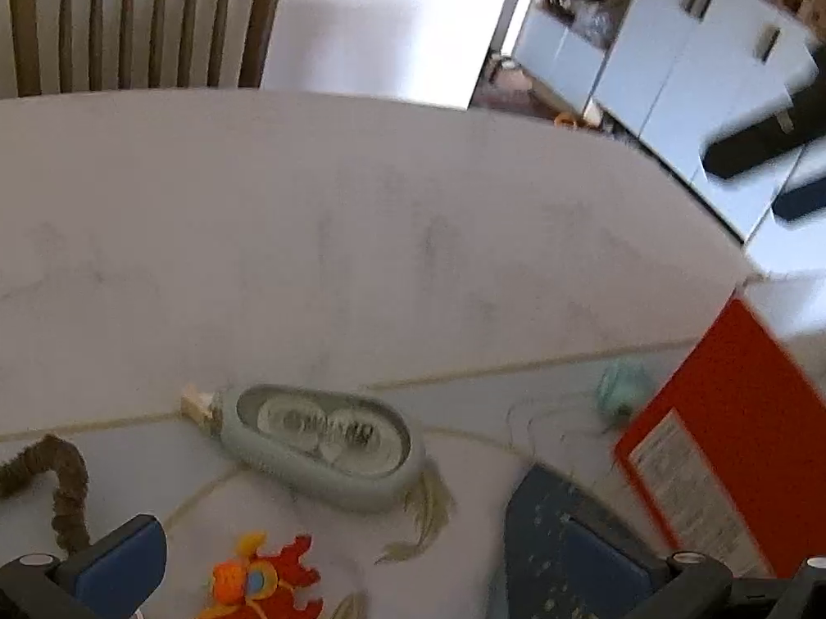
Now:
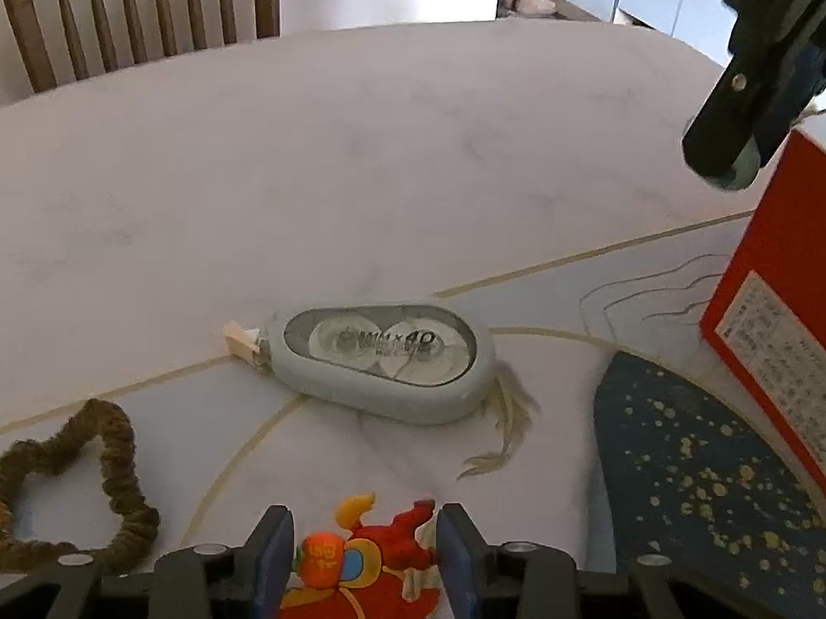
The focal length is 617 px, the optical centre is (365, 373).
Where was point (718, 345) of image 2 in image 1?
[628, 471]
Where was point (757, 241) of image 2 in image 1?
[681, 382]
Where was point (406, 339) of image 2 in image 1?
[347, 428]
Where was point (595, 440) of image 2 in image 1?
[502, 543]
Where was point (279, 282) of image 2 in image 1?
[235, 350]
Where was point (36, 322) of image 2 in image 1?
[0, 342]
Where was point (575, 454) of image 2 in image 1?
[482, 554]
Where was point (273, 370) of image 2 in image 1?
[220, 436]
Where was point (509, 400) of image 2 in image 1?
[430, 497]
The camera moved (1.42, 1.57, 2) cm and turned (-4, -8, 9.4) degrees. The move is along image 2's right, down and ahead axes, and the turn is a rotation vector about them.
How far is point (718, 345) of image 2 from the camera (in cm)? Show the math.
In image 1: (628, 471)
Lens distortion: too large to triangulate
Estimated depth ≈ 24.1 cm
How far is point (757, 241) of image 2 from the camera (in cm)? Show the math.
In image 1: (681, 382)
Lens distortion: too large to triangulate
Estimated depth ≈ 20.2 cm
